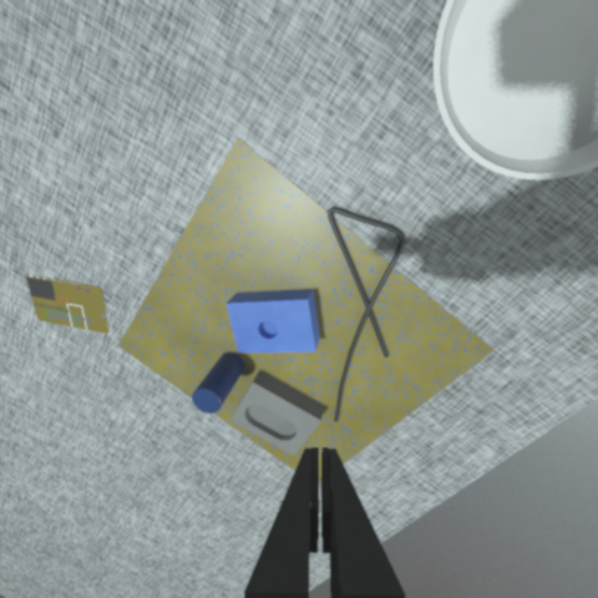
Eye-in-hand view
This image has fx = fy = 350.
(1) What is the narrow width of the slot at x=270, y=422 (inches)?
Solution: 1.2 inches
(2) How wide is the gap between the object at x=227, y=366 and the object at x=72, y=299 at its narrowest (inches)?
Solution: 4.9 inches
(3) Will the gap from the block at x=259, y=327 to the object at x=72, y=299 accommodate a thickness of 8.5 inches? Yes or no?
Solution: no
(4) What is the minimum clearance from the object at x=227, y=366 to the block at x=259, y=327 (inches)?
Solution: 0.8 inches
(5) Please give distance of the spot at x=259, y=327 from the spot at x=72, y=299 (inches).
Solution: 8.1 inches
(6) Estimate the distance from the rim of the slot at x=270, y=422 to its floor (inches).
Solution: 0.3 inches
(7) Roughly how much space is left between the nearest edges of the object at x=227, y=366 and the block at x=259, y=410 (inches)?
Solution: 0.5 inches
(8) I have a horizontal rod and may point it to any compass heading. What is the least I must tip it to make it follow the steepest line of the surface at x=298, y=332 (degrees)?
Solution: 0 deg
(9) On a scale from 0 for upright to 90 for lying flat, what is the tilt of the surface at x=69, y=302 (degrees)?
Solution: 90 deg
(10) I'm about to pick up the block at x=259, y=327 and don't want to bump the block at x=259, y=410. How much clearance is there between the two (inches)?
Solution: 1.3 inches
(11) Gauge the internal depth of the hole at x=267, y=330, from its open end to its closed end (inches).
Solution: 0.3 inches
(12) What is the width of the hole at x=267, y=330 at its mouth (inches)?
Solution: 0.7 inches
